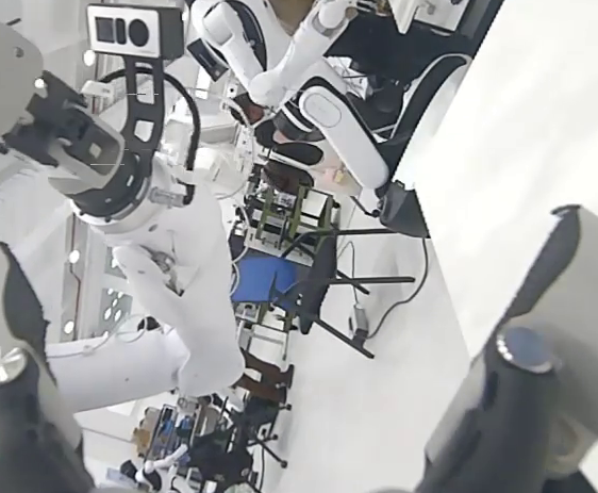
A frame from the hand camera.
Looking at this photo, what's the depth of the surface at (45, 234)? No need to be exact.
Answer:
~5.2 metres.
What is the Euclidean distance between the surface at (404, 337) and the surface at (585, 261)? No need to be exact.
Answer:
~2.4 metres.
what is distance between the surface at (593, 11) and the surface at (45, 234)
No need to be exact.
Answer:
~5.8 metres.
Quick one: depth of the surface at (585, 261)? No need to be exact.
Answer:
~0.1 metres.
Give me the depth of the surface at (93, 256). No need to be exact.
Answer:
~5.9 metres.
Let me check the distance from the surface at (242, 482) to the surface at (499, 426). No need to be exact.
Answer:
~4.7 metres.
Can you tell how far the surface at (242, 482) is from the camera? No need to be exact.
Answer:
~4.3 metres.
